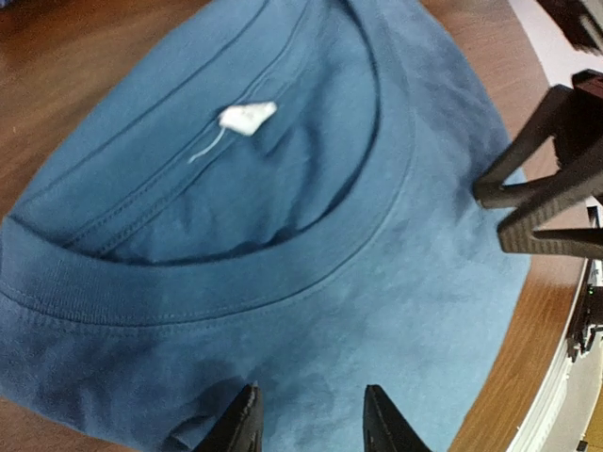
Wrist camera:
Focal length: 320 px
Prompt: Which way do you shift the gripper sideways to widen the gap between it and the white tag near [248, 117]?
Response: Right.

Prompt: For the cloth near [311, 419] to reach the white tag near [248, 117], which vertical direction in the image does it need to move?
Response: Up.

